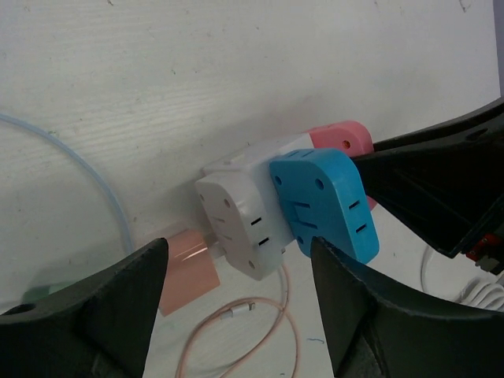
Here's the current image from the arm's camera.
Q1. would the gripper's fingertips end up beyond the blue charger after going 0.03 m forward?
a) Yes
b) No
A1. a

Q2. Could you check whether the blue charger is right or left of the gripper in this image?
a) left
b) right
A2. b

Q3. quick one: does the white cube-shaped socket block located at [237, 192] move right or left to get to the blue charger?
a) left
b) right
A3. b

